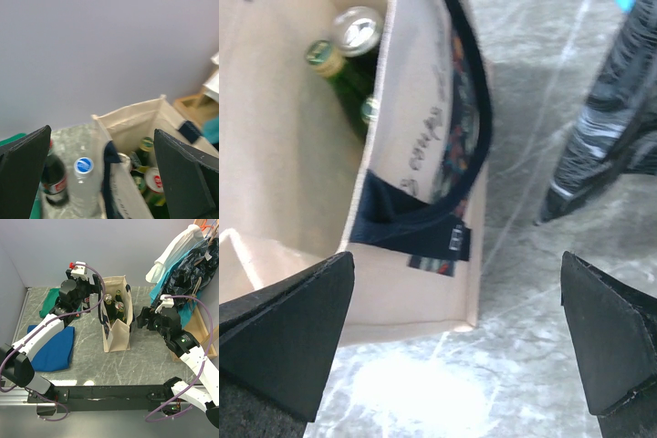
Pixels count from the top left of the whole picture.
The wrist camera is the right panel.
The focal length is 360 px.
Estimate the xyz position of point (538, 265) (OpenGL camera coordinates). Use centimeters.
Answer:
(10.9, -5.1, -38.3)

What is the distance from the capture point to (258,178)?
282mm

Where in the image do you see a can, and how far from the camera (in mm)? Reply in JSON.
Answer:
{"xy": [358, 28], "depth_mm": 352}

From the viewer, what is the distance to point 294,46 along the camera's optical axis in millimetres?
341

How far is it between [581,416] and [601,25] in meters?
0.449

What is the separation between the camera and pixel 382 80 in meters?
0.193

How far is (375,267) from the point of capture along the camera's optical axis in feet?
0.742

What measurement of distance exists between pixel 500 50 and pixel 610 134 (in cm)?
32.6

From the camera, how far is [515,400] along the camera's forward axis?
1.172ft

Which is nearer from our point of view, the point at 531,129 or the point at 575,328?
the point at 575,328

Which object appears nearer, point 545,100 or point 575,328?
point 575,328

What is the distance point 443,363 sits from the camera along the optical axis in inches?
15.38

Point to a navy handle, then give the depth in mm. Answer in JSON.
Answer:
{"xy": [400, 219], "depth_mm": 203}

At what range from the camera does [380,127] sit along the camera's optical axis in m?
0.195

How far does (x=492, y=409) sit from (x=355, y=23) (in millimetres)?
408

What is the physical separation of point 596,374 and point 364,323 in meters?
0.155

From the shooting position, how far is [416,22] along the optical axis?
217mm

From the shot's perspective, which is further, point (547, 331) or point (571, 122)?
point (571, 122)

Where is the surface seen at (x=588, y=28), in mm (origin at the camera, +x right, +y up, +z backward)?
(190, 242, -435)
